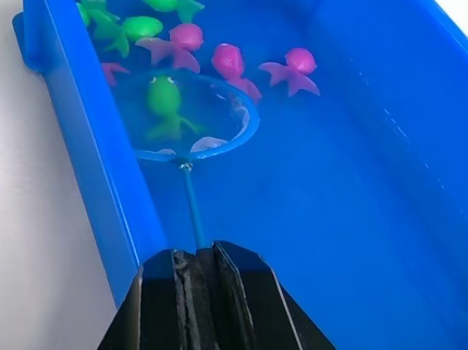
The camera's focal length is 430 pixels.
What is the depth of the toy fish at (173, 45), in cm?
24.3
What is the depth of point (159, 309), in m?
0.068
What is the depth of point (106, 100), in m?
0.130
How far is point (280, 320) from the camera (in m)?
0.066
